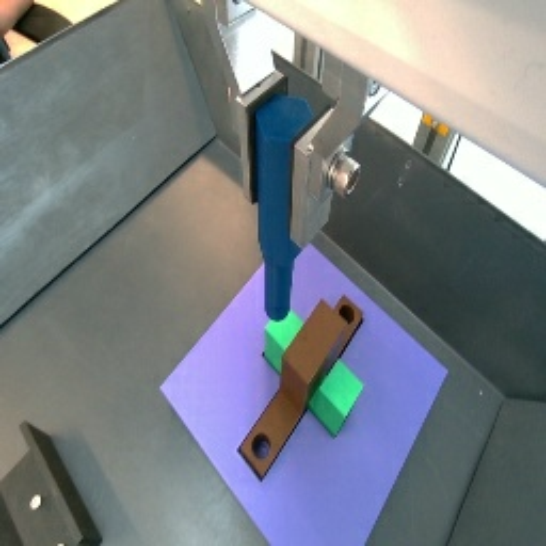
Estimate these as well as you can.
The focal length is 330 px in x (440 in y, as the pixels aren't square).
3D distance between the point at x=37, y=310 and the board @ x=374, y=406:
45.8 cm
the board @ x=374, y=406 z-depth:
35.7 cm
farther-by the point at x=184, y=54 vs the point at x=414, y=474:
19.4 cm
depth to the point at x=480, y=26:
5.5 cm
less depth (the point at x=227, y=402 vs the point at x=37, y=310):
the point at x=227, y=402
straight-line distance the point at x=188, y=504 to the point at x=480, y=26:
40.3 cm
true distance the point at x=184, y=54 to the point at x=227, y=402:
45.4 cm
